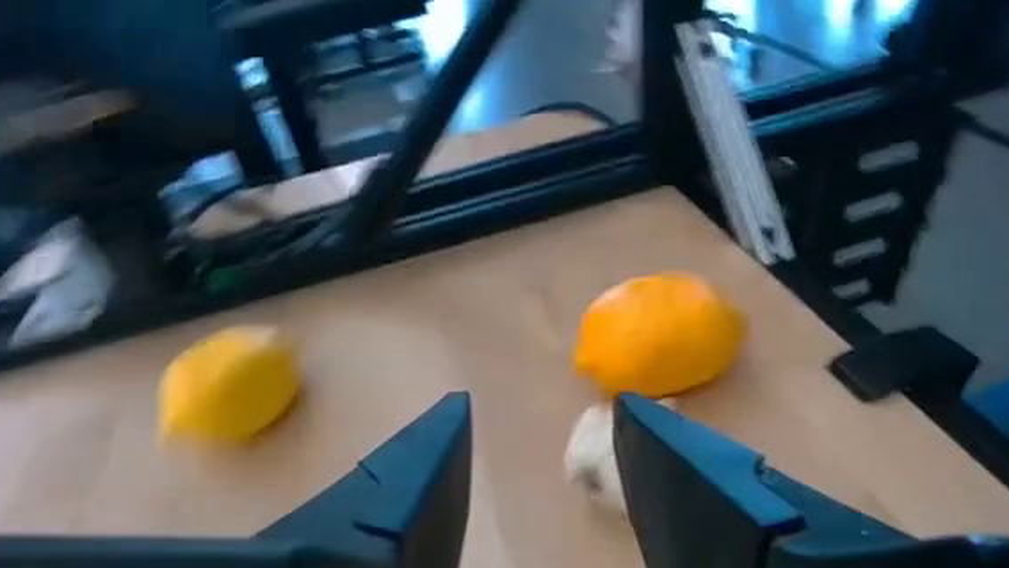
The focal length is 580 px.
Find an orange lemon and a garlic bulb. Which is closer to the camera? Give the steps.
Orange lemon: pixel (661, 333), depth ≈ 24.5 cm
Garlic bulb: pixel (593, 451), depth ≈ 21.5 cm
Compare the depths: 21.5 < 24.5
Answer: garlic bulb
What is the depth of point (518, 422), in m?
0.27
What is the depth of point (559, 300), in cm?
33.4
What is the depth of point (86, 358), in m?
0.37
